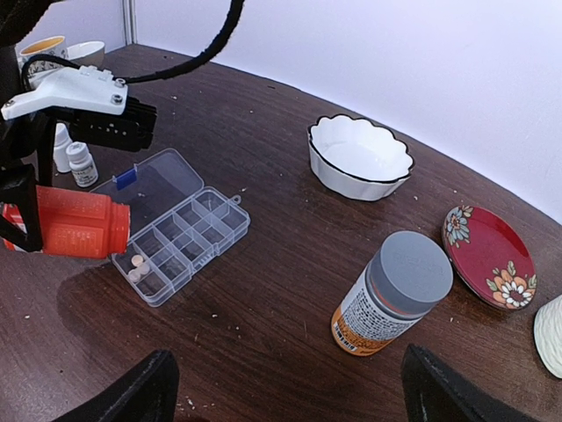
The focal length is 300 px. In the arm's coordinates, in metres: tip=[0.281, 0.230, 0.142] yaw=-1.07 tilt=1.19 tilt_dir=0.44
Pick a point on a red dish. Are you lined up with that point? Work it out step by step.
Red dish: at (490, 258)
Where the gripper would land if lowered straight down: (264, 407)
Offset right in the picture ≈ 0.277 m
Offset up in the picture ≈ 0.146 m
Picture right, in the arm's axes = (cos(yaw), sin(yaw)) = (cos(-1.07), sin(-1.07)) = (0.480, -0.877)
Picture up, in the arm's axes = (-sin(yaw), cos(yaw)) = (0.877, 0.480)
Move = offset right · picture right + offset up · picture up = 0.277 · (0.480, -0.877) + 0.146 · (0.877, 0.480) = (0.261, -0.173) m
Goal = tip + move = (0.281, 0.230) + (0.261, -0.173) = (0.542, 0.057) m
Length of the move = √(0.261² + (-0.173)²) = 0.313 m
Lined up (within 0.02 m)? 0.313 ≥ 0.02, so no
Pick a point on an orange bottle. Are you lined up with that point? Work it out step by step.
Orange bottle: at (84, 224)
Where the gripper would land if lowered straight down: (264, 407)
Offset right in the picture ≈ -0.142 m
Offset up in the picture ≈ 0.096 m
Picture right, in the arm's axes = (cos(yaw), sin(yaw)) = (cos(-1.07), sin(-1.07)) = (0.480, -0.877)
Picture up, in the arm's axes = (-sin(yaw), cos(yaw)) = (0.877, 0.480)
Move = offset right · picture right + offset up · picture up = -0.142 · (0.480, -0.877) + 0.096 · (0.877, 0.480) = (0.016, 0.171) m
Goal = tip + move = (0.281, 0.230) + (0.016, 0.171) = (0.297, 0.401) m
Length of the move = √(0.016² + 0.171²) = 0.172 m
Lined up (within 0.02 m)? 0.172 ≥ 0.02, so no
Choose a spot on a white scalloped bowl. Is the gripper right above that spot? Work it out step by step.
White scalloped bowl: at (360, 162)
Where the gripper would land if lowered straight down: (264, 407)
Offset right in the picture ≈ 0.119 m
Offset up in the picture ≈ 0.295 m
Picture right, in the arm's axes = (cos(yaw), sin(yaw)) = (cos(-1.07), sin(-1.07)) = (0.480, -0.877)
Picture up, in the arm's axes = (-sin(yaw), cos(yaw)) = (0.877, 0.480)
Move = offset right · picture right + offset up · picture up = 0.119 · (0.480, -0.877) + 0.295 · (0.877, 0.480) = (0.316, 0.037) m
Goal = tip + move = (0.281, 0.230) + (0.316, 0.037) = (0.597, 0.267) m
Length of the move = √(0.316² + 0.037²) = 0.318 m
Lined up (within 0.02 m)? 0.318 ≥ 0.02, so no
